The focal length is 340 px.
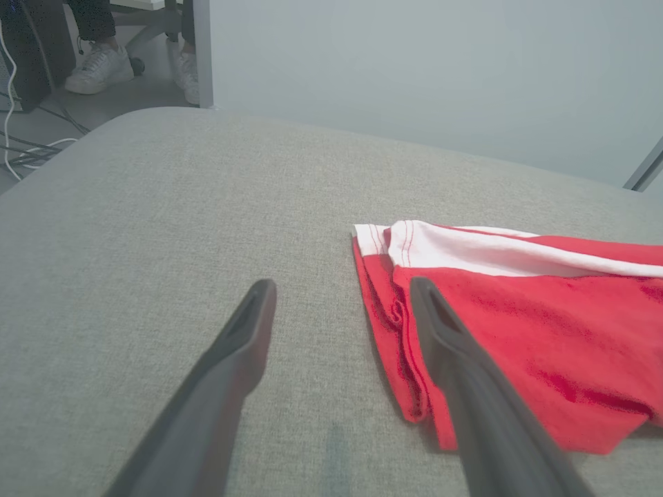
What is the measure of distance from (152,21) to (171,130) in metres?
1.80

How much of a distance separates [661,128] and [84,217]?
1.01 meters

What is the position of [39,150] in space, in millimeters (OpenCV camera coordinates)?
(-823, -275, 978)

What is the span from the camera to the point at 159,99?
4.864 ft

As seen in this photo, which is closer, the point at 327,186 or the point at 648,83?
the point at 327,186

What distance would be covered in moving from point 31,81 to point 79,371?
1.34 metres

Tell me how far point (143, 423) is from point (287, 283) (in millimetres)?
101

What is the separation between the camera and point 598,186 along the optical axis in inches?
16.44

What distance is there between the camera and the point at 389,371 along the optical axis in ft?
0.57

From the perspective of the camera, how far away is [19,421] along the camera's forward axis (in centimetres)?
14.4

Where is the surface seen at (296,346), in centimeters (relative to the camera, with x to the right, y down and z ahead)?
(-1.9, 5.3, 18.2)

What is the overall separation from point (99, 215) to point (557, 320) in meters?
0.30

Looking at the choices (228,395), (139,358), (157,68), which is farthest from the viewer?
(157,68)

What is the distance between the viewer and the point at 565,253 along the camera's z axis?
21.1 centimetres

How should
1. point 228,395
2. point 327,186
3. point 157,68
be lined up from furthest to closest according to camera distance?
point 157,68
point 327,186
point 228,395

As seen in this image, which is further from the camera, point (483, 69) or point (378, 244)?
point (483, 69)

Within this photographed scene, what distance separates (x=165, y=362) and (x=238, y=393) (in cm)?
11.5

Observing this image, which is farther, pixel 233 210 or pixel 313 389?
pixel 233 210

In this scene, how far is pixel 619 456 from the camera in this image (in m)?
0.16

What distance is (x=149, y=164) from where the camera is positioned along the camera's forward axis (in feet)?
0.98

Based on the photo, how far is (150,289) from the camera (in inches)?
7.82

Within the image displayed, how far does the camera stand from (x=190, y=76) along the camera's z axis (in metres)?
1.51

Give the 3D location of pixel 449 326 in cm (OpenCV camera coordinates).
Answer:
(2.9, 1.9, 8.0)
